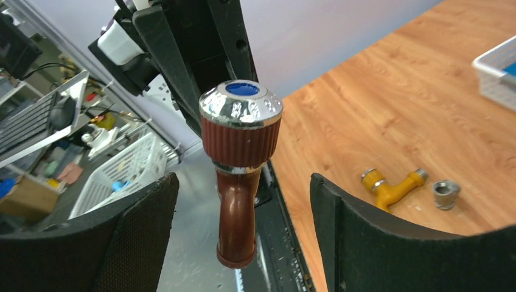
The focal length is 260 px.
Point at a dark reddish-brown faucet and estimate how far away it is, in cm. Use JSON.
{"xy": [241, 107], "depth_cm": 10.4}
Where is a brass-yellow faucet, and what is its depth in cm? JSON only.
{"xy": [389, 193], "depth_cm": 44.7}
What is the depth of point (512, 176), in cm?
39.2
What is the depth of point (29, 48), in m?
0.559
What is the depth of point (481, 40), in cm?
59.1
